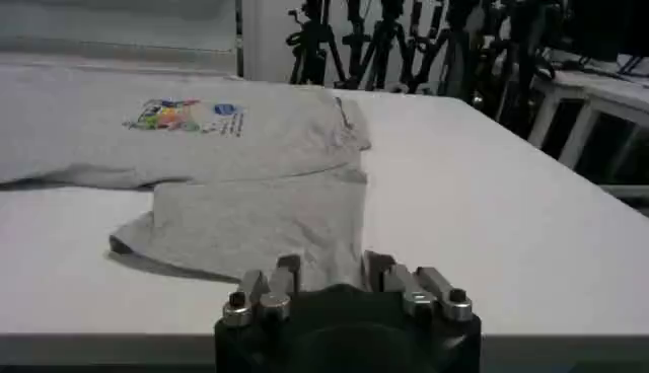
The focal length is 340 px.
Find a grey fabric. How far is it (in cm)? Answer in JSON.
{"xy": [219, 228], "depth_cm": 25.9}
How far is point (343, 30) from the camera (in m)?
1.520
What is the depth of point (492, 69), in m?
1.274
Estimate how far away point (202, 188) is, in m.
0.303
